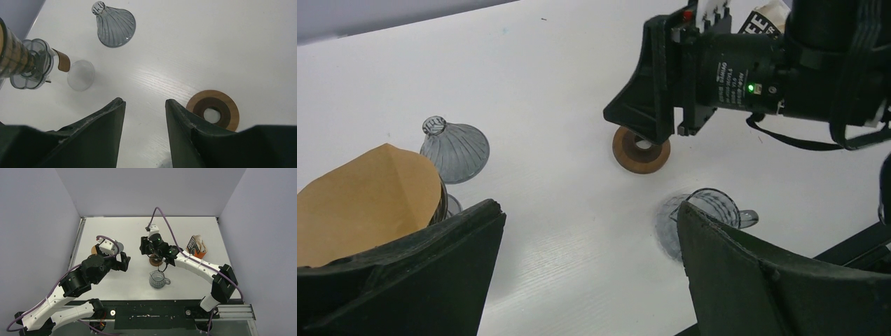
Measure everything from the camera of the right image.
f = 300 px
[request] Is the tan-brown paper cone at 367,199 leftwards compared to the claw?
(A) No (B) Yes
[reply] B
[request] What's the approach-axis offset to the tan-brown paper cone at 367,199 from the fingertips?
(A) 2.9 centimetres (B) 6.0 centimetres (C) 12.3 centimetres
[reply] B
